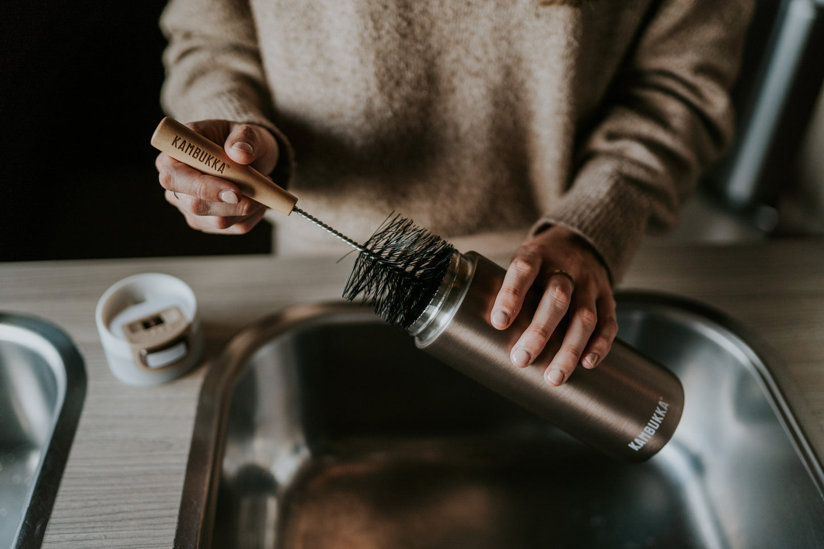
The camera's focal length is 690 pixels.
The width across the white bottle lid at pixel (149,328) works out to 80mm.
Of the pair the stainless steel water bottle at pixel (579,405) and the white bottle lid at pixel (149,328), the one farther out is the white bottle lid.
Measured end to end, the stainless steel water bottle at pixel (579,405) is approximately 183mm.
